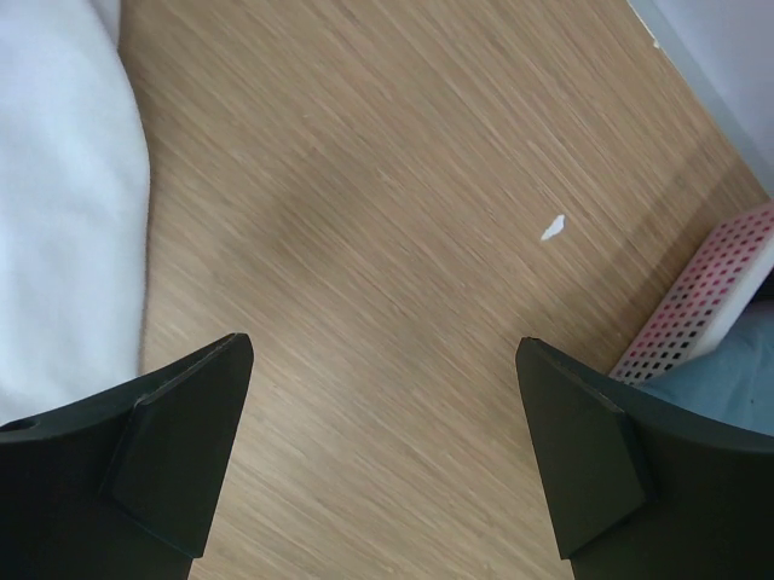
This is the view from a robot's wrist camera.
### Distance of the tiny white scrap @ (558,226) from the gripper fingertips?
Right now, the tiny white scrap @ (558,226) is 11.6 in from the gripper tips.

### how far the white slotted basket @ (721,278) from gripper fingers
The distance separating the white slotted basket from the fingertips is 13.3 in.

